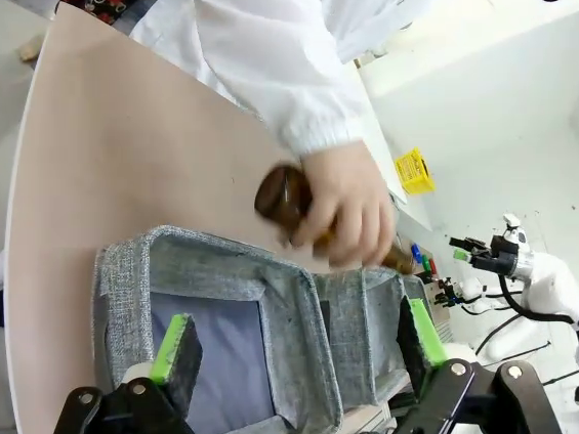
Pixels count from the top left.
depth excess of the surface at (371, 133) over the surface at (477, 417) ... 155.4 cm
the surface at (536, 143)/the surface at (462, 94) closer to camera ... the surface at (462, 94)
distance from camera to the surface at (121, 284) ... 26.5 cm
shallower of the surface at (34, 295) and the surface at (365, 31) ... the surface at (34, 295)
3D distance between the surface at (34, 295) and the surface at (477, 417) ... 29.6 cm
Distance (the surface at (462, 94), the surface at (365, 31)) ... 192.1 cm
